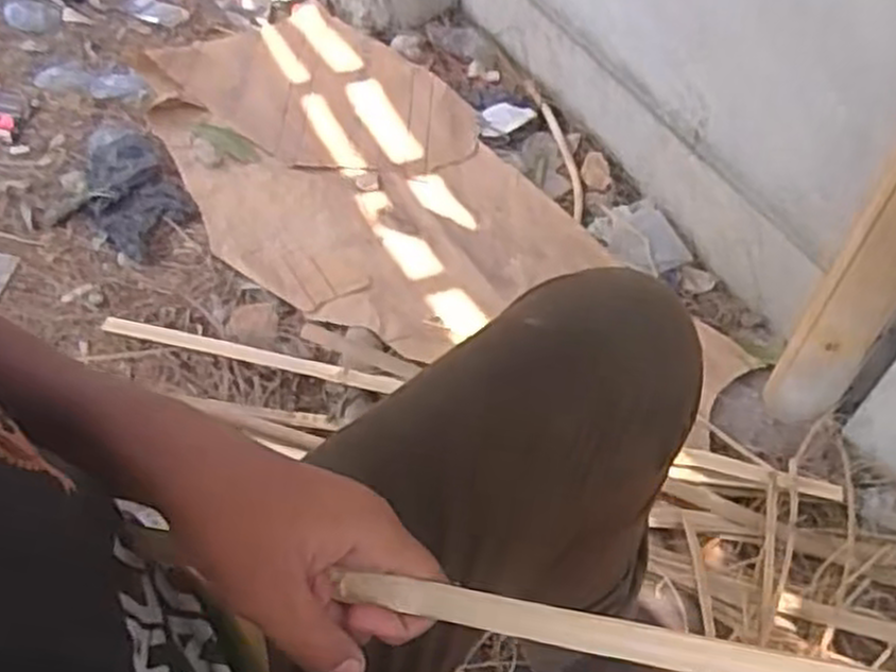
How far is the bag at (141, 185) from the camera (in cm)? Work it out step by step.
Edges: (106, 123), (184, 227)
Real span ≈ 20.1 cm
Span in pixels = √((184 − 106)² + (227 − 123)²) = 130 px
Focal length ≈ 840 px
Distance = focal length × real span / span in pixels = 840 × 20.1 / 130 = 129.9 cm
